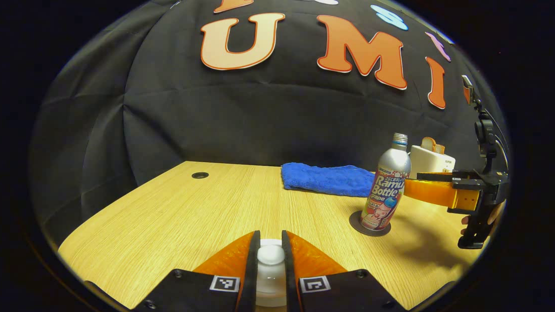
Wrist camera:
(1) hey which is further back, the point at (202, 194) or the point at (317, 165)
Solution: The point at (317, 165)
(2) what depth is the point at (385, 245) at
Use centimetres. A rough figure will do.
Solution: 19 centimeters
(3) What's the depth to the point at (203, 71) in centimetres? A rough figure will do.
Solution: 46 centimeters
